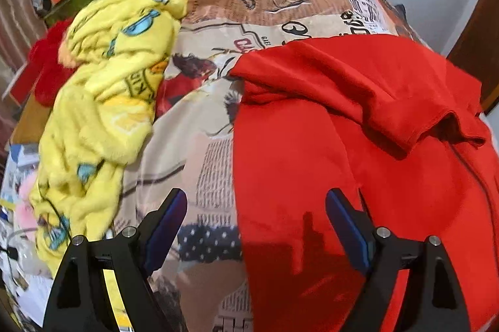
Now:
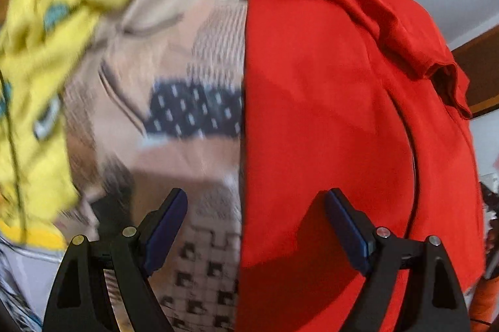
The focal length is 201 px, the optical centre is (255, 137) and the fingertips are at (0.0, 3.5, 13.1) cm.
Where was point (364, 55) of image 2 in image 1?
[343, 160]
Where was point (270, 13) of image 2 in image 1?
[254, 134]
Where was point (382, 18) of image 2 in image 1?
[361, 96]
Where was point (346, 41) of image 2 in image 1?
[325, 153]
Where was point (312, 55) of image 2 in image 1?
[292, 183]
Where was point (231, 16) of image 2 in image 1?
[221, 156]
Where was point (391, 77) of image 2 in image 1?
[373, 170]
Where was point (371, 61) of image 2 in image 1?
[351, 163]
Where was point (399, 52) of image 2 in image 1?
[382, 133]
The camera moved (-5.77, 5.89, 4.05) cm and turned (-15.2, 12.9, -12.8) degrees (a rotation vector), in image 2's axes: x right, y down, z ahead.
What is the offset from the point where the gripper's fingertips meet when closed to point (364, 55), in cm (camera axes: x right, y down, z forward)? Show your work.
Match in image 1: (343, 160)
Lens distortion: too large to triangulate
Estimated depth: about 14.6 cm
Right of the camera: about 9.5 cm
Down from the camera: about -7.2 cm
Offset = (right, down, depth) - fingertips = (9.5, -7.2, 14.6) - (0.0, 3.5, 13.1) = (9.5, -10.7, 1.5) cm
Between the fingers? no
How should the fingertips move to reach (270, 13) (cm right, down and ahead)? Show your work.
Match in image 1: (254, 134)
Lens distortion: too large to triangulate
Estimated depth: about 15.3 cm
Right of the camera: about 1.3 cm
Down from the camera: about -11.0 cm
Offset = (right, down, depth) - fingertips = (1.3, -11.0, 15.3) - (0.0, 3.5, 13.1) = (1.3, -14.5, 2.2) cm
Between the fingers? no
